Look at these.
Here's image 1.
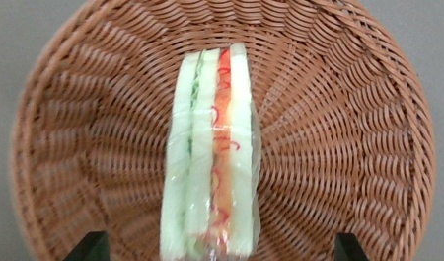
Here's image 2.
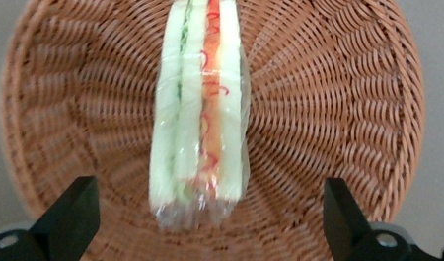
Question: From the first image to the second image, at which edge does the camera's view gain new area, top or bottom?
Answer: Bottom.

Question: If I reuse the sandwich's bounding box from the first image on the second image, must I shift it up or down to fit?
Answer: Up.

